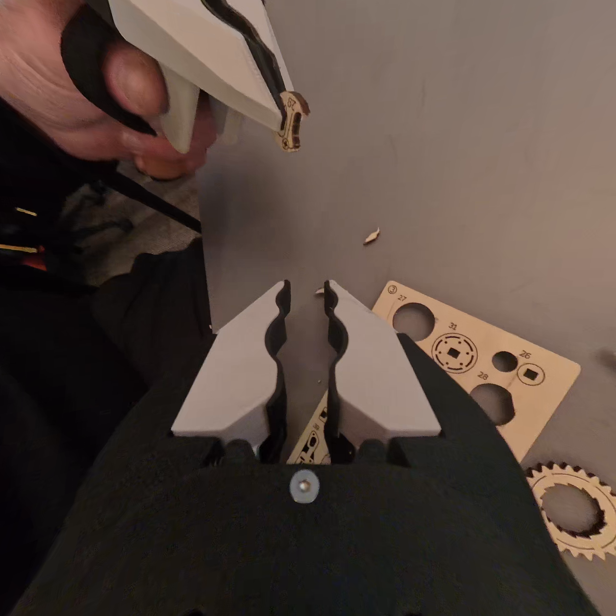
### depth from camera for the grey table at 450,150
The grey table at 450,150 sits 15.4 cm from the camera.

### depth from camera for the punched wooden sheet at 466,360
The punched wooden sheet at 466,360 sits 12.8 cm from the camera.

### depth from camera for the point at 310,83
The point at 310,83 sits 20.6 cm from the camera.

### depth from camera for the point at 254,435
The point at 254,435 sits 6.9 cm from the camera.

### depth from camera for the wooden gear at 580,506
The wooden gear at 580,506 sits 11.0 cm from the camera.

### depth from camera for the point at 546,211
The point at 546,211 sits 13.1 cm from the camera.

